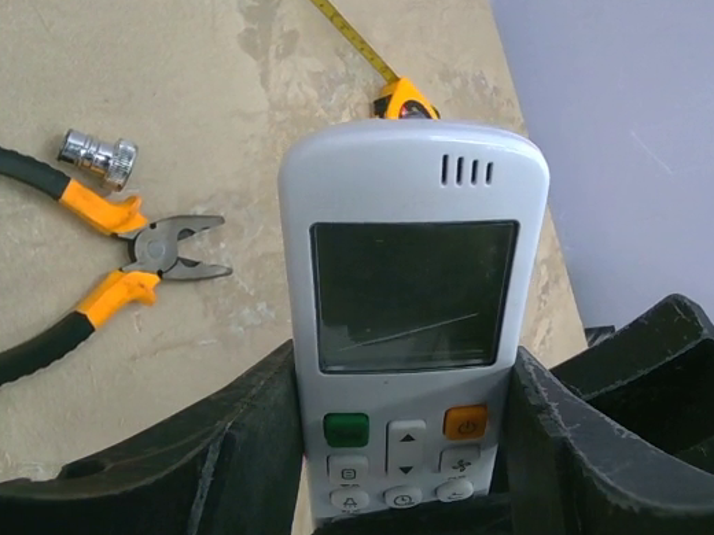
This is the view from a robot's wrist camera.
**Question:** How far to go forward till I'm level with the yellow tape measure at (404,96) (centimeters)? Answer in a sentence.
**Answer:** Along the tool axis, the yellow tape measure at (404,96) sits beyond the tool tip by 28.7 centimeters.

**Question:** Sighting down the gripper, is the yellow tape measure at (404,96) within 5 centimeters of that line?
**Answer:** no

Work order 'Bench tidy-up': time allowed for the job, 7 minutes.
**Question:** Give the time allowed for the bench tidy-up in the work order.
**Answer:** 7 minutes

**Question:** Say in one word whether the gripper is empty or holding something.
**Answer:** holding

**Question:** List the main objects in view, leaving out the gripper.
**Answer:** remote control, pliers, tape measure, metal fitting

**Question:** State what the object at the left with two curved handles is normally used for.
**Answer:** gripping and cutting

